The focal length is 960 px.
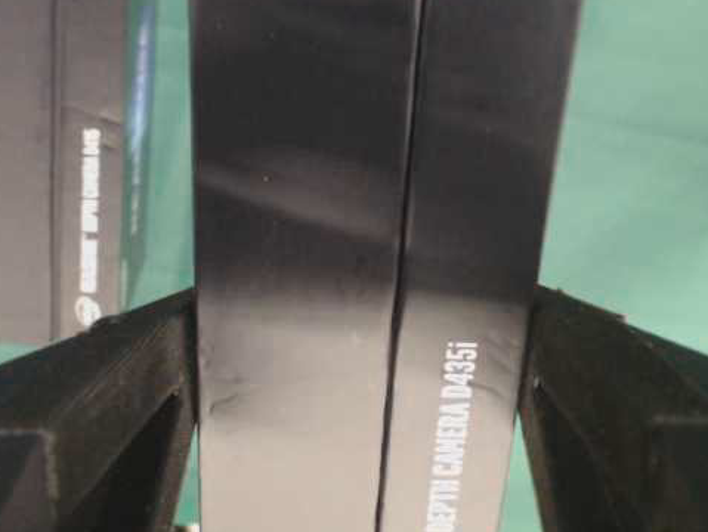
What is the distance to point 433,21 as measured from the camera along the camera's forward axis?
0.121 meters

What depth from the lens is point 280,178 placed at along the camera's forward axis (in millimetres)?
130

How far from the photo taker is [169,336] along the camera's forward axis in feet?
0.430

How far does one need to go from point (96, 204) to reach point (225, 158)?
0.714 feet

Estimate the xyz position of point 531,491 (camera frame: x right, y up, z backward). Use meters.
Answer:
(0.091, -0.115, -0.490)

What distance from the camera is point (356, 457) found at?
15.0cm

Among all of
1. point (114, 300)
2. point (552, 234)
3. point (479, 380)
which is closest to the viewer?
point (479, 380)

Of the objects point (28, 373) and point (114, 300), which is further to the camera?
point (114, 300)

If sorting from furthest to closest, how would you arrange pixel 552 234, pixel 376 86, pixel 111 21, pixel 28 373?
pixel 552 234 → pixel 111 21 → pixel 376 86 → pixel 28 373

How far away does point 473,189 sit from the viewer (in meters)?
0.132

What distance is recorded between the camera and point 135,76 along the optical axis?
347 millimetres

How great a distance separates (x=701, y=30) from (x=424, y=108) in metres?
0.332

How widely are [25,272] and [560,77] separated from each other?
0.850ft

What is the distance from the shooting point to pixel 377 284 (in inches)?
5.40

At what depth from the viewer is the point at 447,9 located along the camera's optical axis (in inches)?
4.75

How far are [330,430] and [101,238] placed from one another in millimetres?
211

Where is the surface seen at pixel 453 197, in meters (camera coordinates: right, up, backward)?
(0.014, 0.009, -0.132)

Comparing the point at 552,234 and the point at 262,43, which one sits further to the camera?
the point at 552,234

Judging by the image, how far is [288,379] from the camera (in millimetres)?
144

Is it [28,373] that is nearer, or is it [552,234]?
[28,373]

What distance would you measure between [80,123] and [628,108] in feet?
0.778

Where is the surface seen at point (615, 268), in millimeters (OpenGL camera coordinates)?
(123, -1, -451)

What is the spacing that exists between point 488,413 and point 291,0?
0.069 meters
